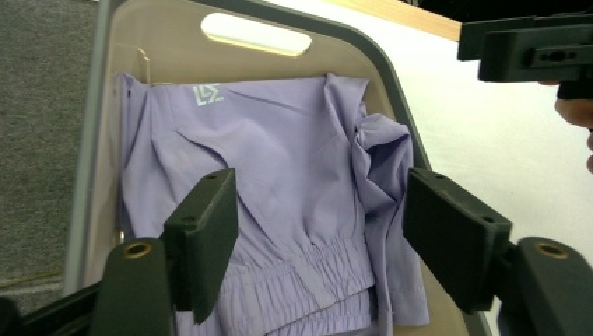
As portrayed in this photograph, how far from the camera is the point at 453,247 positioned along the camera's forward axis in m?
0.081

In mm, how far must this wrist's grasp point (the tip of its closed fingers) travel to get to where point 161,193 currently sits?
107

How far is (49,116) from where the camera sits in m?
0.839

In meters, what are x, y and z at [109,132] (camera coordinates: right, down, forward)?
(-0.093, -0.018, 0.150)

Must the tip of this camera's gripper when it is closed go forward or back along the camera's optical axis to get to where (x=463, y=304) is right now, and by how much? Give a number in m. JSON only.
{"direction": "back", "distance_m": 0.037}

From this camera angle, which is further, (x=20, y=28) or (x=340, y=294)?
(x=20, y=28)

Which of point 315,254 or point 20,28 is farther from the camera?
point 20,28

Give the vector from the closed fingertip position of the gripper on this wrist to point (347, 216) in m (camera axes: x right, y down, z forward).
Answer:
(0.027, 0.027, 0.108)

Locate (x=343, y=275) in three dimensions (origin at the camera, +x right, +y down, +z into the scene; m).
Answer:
(0.031, 0.071, 0.203)

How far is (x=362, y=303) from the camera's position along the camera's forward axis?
8.06 inches

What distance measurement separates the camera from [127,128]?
0.634 ft

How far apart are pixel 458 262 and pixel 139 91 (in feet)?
0.690

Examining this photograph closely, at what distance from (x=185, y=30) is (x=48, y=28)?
3.525 feet

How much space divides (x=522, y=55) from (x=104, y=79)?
0.200 m

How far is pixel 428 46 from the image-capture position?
0.466 m

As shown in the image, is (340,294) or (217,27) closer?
(340,294)

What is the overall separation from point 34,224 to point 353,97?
856mm

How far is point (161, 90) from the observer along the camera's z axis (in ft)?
0.735

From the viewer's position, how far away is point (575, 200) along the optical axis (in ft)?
1.518

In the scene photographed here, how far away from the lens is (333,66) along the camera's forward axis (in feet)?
0.841

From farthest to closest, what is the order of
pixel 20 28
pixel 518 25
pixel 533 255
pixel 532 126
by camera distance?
pixel 20 28, pixel 532 126, pixel 518 25, pixel 533 255

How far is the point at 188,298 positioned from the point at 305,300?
13.4cm

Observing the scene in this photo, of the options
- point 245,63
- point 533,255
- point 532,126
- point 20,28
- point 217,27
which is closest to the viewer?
point 533,255

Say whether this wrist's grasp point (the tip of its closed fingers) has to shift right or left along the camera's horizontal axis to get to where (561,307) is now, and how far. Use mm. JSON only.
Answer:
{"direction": "right", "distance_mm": 34}

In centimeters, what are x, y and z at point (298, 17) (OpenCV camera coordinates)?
(0.1, -10.6, 21.4)

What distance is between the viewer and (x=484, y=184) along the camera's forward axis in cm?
37.9

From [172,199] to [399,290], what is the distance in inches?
6.04
